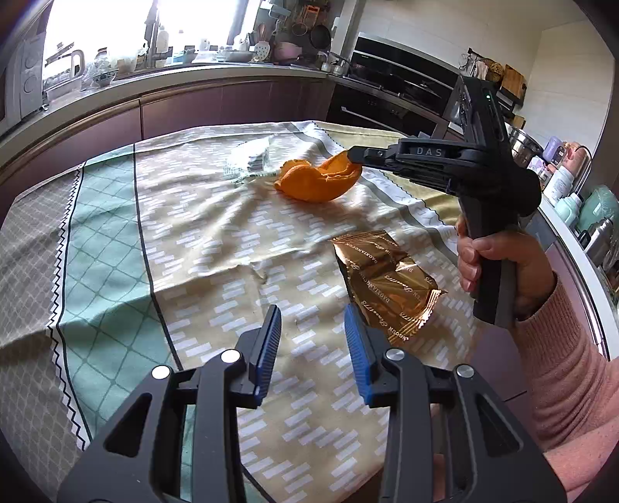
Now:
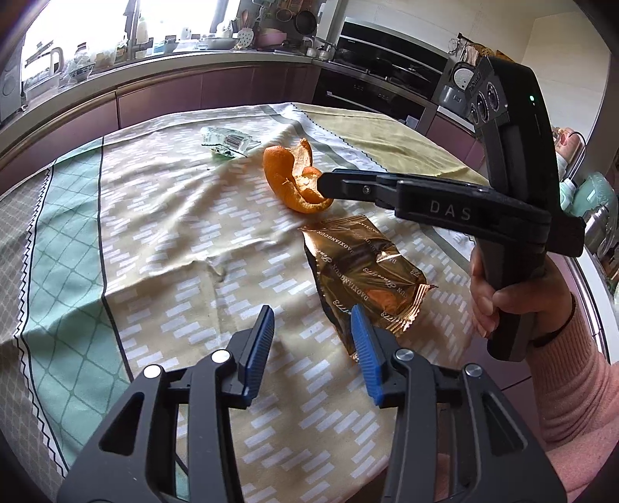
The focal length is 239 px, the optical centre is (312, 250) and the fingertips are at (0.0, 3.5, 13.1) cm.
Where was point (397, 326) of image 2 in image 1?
[413, 324]
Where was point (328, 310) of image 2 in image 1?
[356, 310]
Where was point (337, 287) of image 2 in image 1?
[364, 290]
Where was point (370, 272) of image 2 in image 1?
[390, 278]
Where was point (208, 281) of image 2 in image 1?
[252, 282]
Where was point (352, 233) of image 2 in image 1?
[375, 245]
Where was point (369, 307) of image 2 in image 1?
[390, 307]
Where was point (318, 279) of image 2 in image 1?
[349, 283]
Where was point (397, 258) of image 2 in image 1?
[413, 268]
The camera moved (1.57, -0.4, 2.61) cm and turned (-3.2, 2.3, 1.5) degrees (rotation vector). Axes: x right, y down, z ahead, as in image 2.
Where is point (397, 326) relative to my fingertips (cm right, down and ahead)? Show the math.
Match in image 1: (413, 324)
Lens distortion: too large to triangulate
Estimated depth ≈ 13.4 cm
Right of the camera ≈ 5.2 cm
Down from the camera ≈ 4.6 cm
Offset = (right, down, depth) - fingertips = (5.2, 4.6, 13.4) - (0.0, 3.5, 13.1) = (5.2, 1.1, 0.3) cm
Between the fingers? no
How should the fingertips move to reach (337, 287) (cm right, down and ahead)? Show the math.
Match in image 1: (364, 290)
Lens distortion: small
Without the rotation = (364, 290) rotated by (3.2, -2.3, -1.5) degrees = (355, 275)
Shift in x = 355 - 337 = 18 px
Pixels from centre = 355 - 312 = 43 px
Depth = (focal length * move right - pixels from centre * move ahead) / shift = (239 * 1.57 - 43 * 2.61) / 18 = (375.23 - 112.23) / 18 = 263 / 18 = 14.6 cm
Right of the camera = (x - centre x) * depth / focal length = (337 - 312) * 14.6 / 239 = 1.5 cm
Down from the camera = (y - centre y) * depth / focal length = (287 - 250) * 14.6 / 239 = 2.3 cm
Offset = (right, down, depth) - fingertips = (1.5, 2.3, 14.6) - (0.0, 3.5, 13.1) = (1.5, -1.2, 1.5) cm
Between the fingers? no
